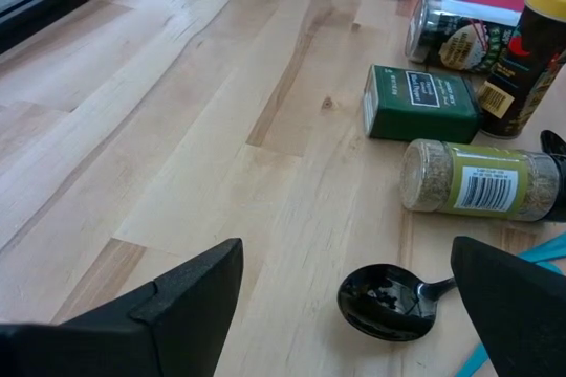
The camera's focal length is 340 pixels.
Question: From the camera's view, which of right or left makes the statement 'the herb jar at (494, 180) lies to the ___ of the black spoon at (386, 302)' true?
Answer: right

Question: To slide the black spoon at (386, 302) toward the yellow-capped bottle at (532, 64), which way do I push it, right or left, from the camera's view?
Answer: right

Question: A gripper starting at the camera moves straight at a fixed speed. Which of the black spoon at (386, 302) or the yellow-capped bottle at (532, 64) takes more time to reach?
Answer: the yellow-capped bottle

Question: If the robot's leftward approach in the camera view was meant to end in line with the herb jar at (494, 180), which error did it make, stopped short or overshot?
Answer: overshot

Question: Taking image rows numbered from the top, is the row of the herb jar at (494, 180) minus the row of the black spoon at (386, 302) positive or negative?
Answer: negative

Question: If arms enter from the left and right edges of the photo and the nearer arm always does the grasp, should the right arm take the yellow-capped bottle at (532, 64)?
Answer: yes

